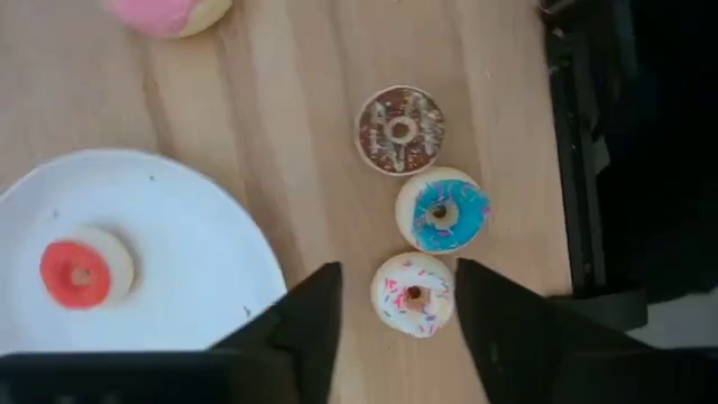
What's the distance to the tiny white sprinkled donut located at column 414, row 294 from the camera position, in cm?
21.9 cm

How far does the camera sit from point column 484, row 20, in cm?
20.4 cm

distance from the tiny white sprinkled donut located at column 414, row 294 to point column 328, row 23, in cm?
16.7 cm

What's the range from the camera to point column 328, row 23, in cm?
20.7 cm

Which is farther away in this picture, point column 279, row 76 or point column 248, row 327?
point column 279, row 76

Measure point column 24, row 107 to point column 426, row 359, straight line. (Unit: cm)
29.8 cm

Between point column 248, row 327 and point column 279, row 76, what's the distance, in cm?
17.8 cm

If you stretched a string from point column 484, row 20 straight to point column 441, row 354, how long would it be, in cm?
20.5 cm

